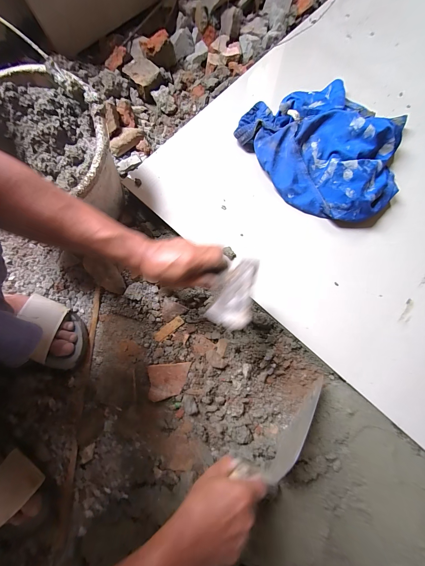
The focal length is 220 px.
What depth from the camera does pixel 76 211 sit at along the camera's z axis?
10.53 inches

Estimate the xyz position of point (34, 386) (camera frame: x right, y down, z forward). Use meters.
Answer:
(-0.349, 0.203, 0.439)

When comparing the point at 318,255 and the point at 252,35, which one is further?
the point at 252,35

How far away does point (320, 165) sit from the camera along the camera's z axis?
17.57 inches

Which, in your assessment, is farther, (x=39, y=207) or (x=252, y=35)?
(x=252, y=35)

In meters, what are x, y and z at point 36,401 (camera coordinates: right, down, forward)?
(-0.343, 0.232, 0.437)

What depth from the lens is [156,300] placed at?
477 millimetres

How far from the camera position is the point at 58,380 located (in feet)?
1.466

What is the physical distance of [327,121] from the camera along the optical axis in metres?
0.439

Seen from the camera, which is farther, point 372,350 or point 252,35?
point 252,35

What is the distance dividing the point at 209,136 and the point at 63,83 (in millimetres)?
277

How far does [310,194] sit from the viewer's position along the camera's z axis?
0.454m

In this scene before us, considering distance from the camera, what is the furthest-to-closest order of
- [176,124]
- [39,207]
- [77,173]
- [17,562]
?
[176,124], [17,562], [77,173], [39,207]

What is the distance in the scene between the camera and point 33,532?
391mm

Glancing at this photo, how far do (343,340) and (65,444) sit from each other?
0.564 metres

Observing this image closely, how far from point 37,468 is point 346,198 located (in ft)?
2.506

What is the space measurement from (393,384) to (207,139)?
0.619m

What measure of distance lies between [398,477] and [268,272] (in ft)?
1.327

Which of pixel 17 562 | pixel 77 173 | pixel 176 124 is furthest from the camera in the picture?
pixel 176 124

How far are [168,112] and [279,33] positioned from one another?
368 mm

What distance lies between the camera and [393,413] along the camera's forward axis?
38.6 centimetres

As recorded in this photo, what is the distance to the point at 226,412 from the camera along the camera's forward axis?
0.410 metres

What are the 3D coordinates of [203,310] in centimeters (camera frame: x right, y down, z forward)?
(-1.9, 5.8, 46.5)
